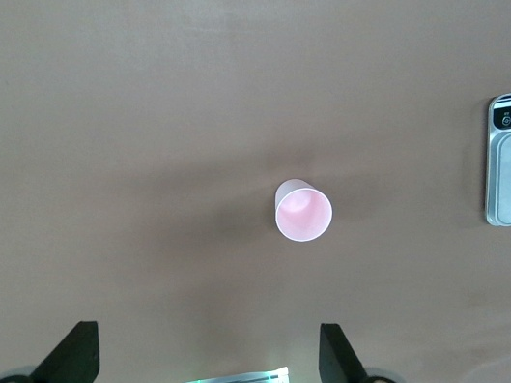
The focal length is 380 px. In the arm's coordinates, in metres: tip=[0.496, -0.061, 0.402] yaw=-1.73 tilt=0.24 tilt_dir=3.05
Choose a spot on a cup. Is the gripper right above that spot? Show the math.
Cup: at (303, 210)
Spot straight below the gripper: (222, 144)
Offset right in the picture ≈ 0.119 m
Offset up in the picture ≈ -0.097 m
Picture right, in the arm's axes = (cos(yaw), sin(yaw)) = (cos(-1.73), sin(-1.73)) = (-0.159, -0.987)
Picture up, in the arm's axes = (-sin(yaw), cos(yaw)) = (0.987, -0.159)
Move = offset right × picture right + offset up × picture up = 0.119 × (-0.159, -0.987) + (-0.097) × (0.987, -0.159) = (-0.115, -0.102) m
New position = tip + move = (0.496, -0.061) + (-0.115, -0.102) = (0.381, -0.163) m
Length of the move = √((-0.115)² + (-0.102)²) = 0.154 m
Lined up (within 0.02 m)? 0.154 ≥ 0.02, so no
